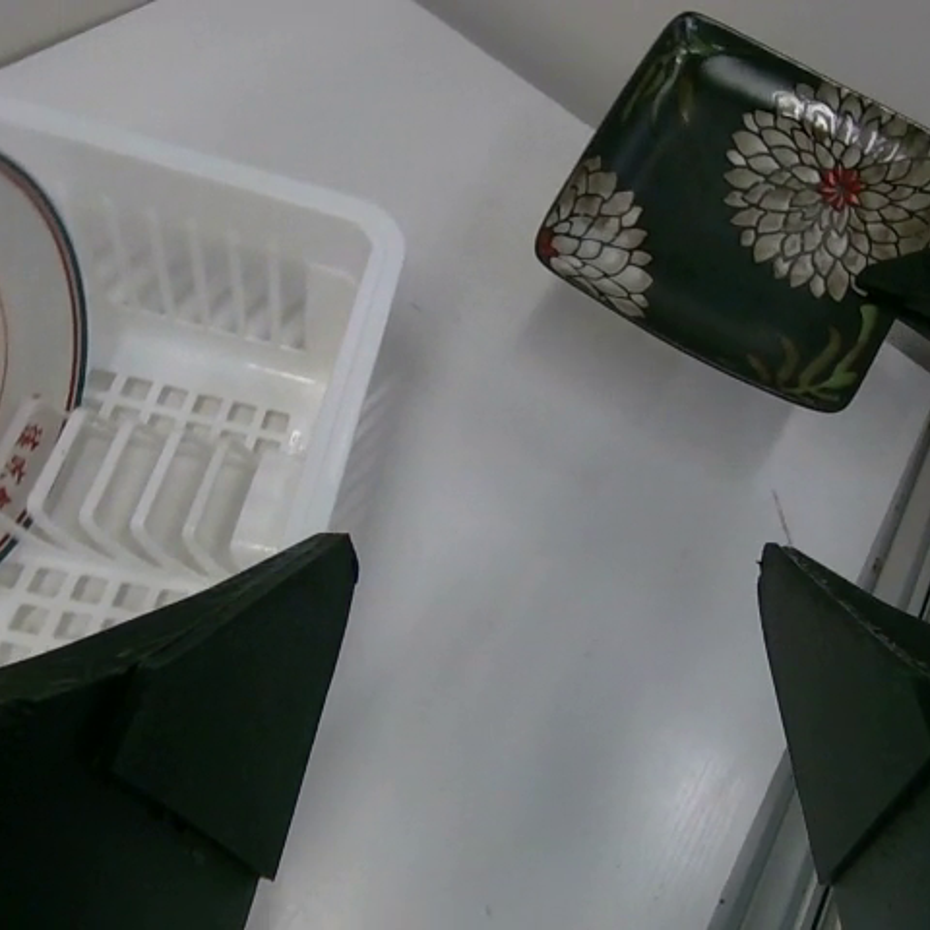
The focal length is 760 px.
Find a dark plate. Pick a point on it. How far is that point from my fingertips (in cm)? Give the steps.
Where the fingertips would meet: at (550, 557), depth ≈ 14.9 cm
Dark plate: at (739, 185), depth ≈ 43.8 cm
Forward = object depth − fingertip depth = 43.8 − 14.9 = 28.9 cm
Right of the fingertips ≈ 9.7 cm
Down from the fingertips ≈ -18.2 cm
Straight-line distance = √(forward² + right² + down²) = √(28.9² + 9.7² + (-18.2)²) = 35.5 cm
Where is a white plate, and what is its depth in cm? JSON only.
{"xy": [24, 301], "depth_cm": 36.7}
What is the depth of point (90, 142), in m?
0.346
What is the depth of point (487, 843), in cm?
40.1
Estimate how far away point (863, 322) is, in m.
0.417
